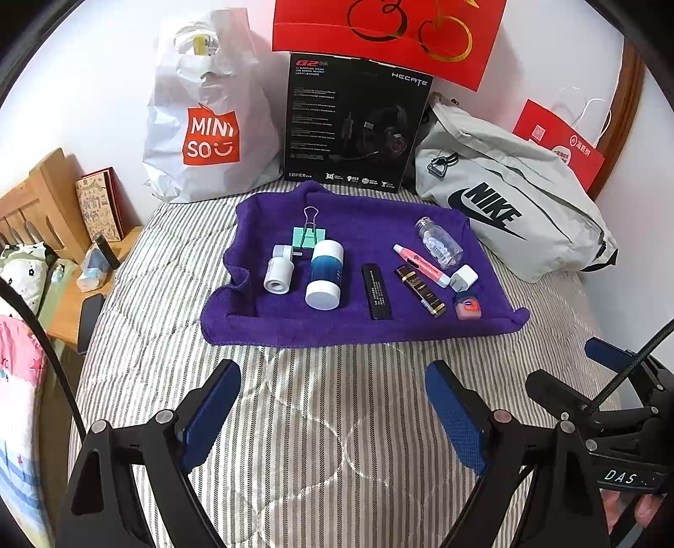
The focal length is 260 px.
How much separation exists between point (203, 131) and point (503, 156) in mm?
453

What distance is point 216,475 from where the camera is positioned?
0.17 m

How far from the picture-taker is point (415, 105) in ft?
0.99

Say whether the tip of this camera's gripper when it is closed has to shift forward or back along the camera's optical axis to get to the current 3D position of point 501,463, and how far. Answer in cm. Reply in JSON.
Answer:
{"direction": "back", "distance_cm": 8.0}

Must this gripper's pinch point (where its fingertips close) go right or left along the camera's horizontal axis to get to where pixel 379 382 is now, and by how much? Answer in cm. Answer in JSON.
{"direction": "right", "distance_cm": 4.7}

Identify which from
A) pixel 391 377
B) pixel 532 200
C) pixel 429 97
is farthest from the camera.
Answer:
pixel 429 97

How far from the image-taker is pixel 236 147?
29.5cm

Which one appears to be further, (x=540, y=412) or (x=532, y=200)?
(x=532, y=200)

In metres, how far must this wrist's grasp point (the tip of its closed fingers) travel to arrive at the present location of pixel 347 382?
0.13

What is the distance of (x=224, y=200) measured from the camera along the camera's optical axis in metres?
0.39

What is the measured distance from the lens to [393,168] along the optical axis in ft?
1.32

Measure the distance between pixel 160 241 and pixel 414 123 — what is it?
16.89 inches

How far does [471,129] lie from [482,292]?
24.5 centimetres

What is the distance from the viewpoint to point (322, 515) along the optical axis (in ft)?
0.54

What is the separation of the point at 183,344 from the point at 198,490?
0.15 meters

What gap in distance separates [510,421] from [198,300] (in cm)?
30.7

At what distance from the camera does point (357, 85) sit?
282 millimetres

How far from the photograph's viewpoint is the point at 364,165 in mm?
400

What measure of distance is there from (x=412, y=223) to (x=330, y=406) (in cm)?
29.0

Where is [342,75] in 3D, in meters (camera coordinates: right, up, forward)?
(0.012, 0.305, 0.268)

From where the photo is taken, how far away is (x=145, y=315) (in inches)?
9.96

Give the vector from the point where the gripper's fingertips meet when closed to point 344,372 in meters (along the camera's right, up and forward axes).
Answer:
(0.011, -0.045, 0.119)

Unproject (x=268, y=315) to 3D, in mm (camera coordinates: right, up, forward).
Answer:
(-69, -24, 270)

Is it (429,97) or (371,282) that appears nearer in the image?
(371,282)

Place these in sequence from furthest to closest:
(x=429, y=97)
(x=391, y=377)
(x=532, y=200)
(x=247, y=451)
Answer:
(x=429, y=97) > (x=532, y=200) > (x=391, y=377) > (x=247, y=451)

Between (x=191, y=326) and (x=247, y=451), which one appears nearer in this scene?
(x=247, y=451)

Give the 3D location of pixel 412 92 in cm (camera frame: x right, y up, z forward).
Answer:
(11.6, 29.5, 28.5)
